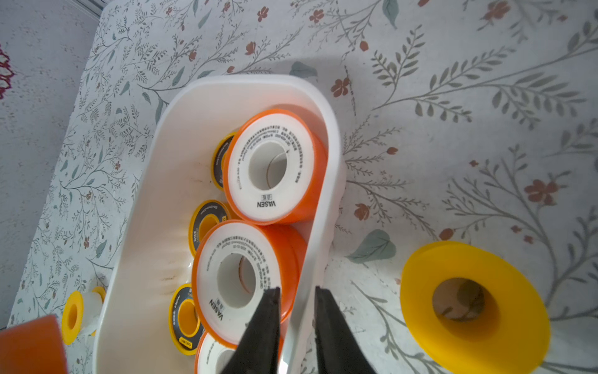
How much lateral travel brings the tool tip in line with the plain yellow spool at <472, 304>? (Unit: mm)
101 mm right
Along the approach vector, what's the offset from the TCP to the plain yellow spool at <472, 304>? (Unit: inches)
0.7 in
